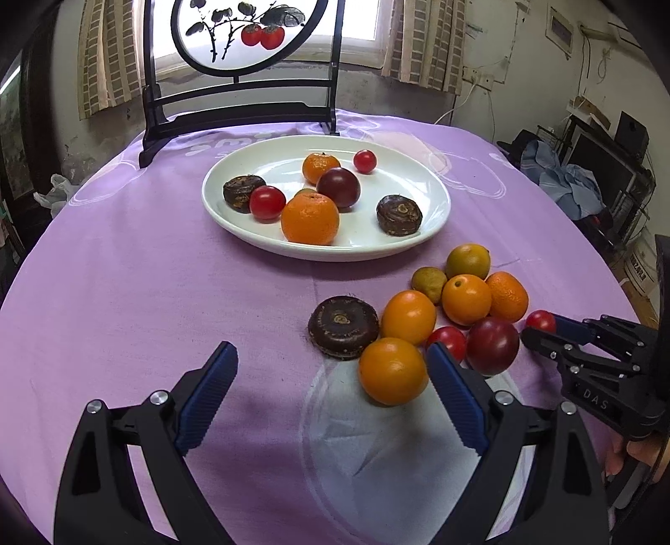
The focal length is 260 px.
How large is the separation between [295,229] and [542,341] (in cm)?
20.8

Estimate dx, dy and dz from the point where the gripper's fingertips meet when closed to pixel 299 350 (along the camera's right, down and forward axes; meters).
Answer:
(-0.019, 0.011, 0.025)

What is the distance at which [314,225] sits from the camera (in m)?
0.183

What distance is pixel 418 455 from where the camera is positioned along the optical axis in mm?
113

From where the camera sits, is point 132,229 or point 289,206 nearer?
point 289,206

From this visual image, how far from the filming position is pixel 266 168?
296mm

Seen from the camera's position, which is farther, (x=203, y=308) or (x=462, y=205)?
(x=462, y=205)

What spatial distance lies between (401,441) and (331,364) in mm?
64

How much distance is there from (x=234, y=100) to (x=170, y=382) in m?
1.085

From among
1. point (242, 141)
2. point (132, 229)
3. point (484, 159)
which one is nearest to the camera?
point (132, 229)

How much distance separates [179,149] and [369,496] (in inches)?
20.88

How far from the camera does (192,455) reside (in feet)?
0.332

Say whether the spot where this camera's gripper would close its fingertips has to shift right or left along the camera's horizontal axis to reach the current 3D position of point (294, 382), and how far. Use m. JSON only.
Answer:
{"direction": "left", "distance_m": 0.021}

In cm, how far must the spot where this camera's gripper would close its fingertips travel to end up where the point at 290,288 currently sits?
6.7

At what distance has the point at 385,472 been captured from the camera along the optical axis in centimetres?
10.7

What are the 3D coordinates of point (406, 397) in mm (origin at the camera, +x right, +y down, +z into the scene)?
(39, 64, 120)

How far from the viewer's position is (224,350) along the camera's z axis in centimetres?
10.1

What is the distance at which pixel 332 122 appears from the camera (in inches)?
14.68

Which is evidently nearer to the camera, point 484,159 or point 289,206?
point 289,206

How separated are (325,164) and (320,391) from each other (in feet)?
0.726

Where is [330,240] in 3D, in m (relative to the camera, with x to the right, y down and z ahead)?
(-0.001, -0.027, 0.196)

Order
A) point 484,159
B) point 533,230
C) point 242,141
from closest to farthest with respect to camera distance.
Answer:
point 533,230, point 242,141, point 484,159

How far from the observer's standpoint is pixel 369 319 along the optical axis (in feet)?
0.499

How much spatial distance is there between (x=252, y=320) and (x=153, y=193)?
237 millimetres

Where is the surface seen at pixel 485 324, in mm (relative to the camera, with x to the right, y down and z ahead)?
(100, 31, 144)

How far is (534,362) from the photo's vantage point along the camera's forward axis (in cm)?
15.3

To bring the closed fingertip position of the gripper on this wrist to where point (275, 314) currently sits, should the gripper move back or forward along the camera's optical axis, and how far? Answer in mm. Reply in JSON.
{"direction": "forward", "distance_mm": 39}
